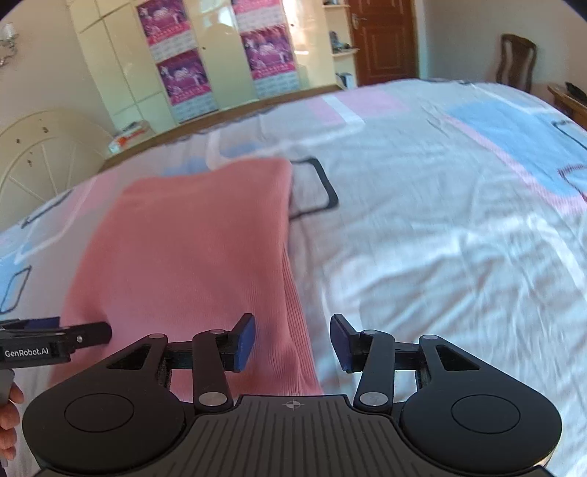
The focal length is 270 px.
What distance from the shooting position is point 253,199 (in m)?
0.241

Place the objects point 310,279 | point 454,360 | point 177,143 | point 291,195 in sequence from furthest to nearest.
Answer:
point 177,143
point 291,195
point 310,279
point 454,360

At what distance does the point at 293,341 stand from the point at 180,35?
8.557 feet

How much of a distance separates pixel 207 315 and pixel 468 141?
1.262 feet

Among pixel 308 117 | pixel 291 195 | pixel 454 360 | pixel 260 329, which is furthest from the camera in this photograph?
pixel 308 117

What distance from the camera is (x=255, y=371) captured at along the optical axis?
142mm

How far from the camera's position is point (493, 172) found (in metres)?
0.254

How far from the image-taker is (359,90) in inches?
19.38

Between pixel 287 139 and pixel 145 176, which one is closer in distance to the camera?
pixel 287 139

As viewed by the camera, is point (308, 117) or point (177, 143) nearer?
point (308, 117)

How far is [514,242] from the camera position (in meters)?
0.192

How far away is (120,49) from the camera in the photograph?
153.9 centimetres

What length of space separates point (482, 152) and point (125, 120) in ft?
9.281

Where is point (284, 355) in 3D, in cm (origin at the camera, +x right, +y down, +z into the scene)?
(-0.5, 5.7, 14.5)

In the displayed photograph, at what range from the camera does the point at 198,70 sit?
1.914 metres

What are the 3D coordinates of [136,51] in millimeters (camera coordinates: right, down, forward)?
(-1388, -1780, 1614)

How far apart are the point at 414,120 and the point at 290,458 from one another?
1.474ft

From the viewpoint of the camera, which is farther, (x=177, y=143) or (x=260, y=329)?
(x=177, y=143)

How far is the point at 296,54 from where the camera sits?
6.488ft

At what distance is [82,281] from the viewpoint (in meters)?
0.214

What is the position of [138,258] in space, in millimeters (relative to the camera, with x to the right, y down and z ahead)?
(-135, 4, 211)

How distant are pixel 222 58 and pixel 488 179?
2449mm

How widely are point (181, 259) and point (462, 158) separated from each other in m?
0.334
